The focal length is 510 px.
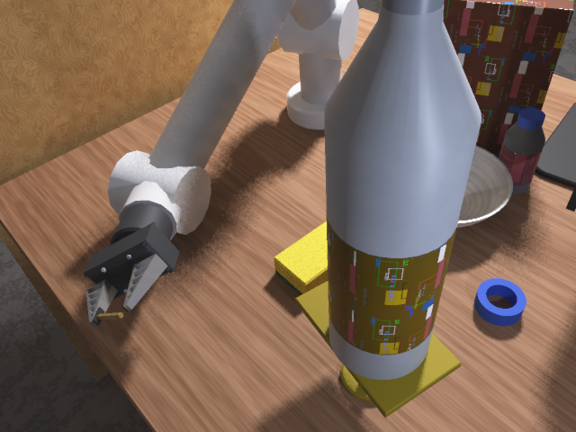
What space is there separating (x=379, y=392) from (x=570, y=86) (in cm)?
70.8

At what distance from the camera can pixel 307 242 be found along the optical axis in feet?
2.03

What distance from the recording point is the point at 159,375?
53.8 centimetres

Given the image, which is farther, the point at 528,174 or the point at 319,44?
the point at 319,44

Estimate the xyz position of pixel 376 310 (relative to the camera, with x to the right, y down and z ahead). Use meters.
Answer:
(0.062, 0.066, 0.359)

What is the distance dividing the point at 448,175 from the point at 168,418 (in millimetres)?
378

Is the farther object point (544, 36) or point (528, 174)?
point (528, 174)

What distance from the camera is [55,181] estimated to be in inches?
30.86

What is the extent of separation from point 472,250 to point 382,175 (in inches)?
15.86

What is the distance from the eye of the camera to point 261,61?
638mm

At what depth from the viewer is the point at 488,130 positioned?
725 mm

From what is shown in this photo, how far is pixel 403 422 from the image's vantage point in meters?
0.49

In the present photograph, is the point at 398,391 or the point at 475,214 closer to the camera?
the point at 398,391

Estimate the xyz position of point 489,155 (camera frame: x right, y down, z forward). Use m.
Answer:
(0.270, -0.082, 0.688)

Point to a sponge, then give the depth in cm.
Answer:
(304, 261), 59.8 cm

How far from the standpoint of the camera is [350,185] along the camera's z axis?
0.958ft

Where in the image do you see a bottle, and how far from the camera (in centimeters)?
(523,148), 64.3 centimeters

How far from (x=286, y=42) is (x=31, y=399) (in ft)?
3.27

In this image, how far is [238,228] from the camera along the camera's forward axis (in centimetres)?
68.5
